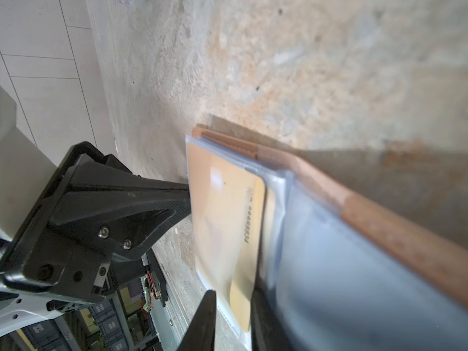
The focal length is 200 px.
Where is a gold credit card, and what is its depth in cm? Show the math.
Position in the image: (227, 191)
Edges: (225, 160), (236, 318)
Span in pixels = √((236 − 225)² + (318 − 160)²) = 158 px
Physical span ≈ 7.7 cm
Depth = focal length × physical span ÷ span in pixels = 200 × 7.7 ÷ 158 = 9.7 cm
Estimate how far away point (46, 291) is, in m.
0.12
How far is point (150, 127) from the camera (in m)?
0.21
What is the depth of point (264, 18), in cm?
6.5
